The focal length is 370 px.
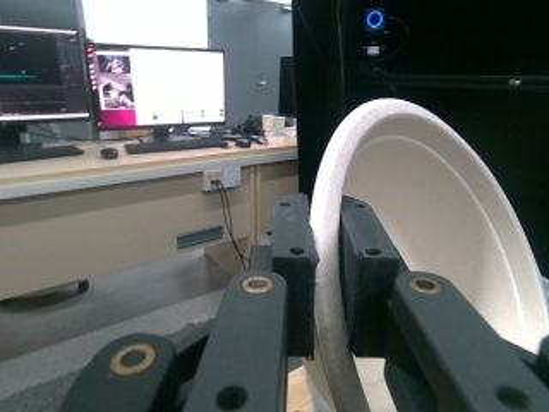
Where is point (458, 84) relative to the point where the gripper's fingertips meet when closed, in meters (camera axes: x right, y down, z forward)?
(0.546, -0.374, 0.997)

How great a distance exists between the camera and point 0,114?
4.716ft

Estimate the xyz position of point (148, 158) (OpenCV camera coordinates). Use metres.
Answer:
(-0.494, -0.185, 1.469)

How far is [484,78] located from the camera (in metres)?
1.050

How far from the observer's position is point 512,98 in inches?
40.16

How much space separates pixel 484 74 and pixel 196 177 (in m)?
1.073

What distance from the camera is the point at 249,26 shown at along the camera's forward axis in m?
4.556

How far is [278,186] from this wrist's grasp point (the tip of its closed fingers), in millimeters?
1656

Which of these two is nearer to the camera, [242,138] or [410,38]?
[410,38]

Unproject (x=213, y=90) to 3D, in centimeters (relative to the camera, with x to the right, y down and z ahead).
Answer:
(-29.9, -56.9, 183.3)

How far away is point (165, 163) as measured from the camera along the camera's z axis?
144.4cm

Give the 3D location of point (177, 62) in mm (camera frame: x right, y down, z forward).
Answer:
(-443, -656, 1708)

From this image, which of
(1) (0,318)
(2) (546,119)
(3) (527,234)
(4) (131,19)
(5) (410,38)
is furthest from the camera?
(4) (131,19)

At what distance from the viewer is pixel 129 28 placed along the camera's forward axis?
383.6cm

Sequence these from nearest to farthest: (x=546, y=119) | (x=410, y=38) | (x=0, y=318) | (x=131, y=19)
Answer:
(x=546, y=119) → (x=410, y=38) → (x=0, y=318) → (x=131, y=19)

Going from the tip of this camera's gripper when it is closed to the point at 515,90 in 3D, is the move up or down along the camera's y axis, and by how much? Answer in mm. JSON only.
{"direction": "up", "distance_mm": 321}

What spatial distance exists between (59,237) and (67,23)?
0.999m

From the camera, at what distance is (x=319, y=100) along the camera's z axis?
140.6cm

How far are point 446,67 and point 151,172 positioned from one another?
1089mm

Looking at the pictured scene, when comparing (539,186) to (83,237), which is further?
(83,237)

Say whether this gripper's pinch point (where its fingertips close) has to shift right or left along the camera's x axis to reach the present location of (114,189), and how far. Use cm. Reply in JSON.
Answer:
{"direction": "left", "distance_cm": 59.6}

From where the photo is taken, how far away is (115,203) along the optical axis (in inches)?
54.46

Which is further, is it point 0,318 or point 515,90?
point 0,318

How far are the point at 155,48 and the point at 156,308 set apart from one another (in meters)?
1.180

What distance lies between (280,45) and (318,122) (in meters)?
3.845

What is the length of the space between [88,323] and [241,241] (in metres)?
0.761

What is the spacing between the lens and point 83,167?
4.297ft
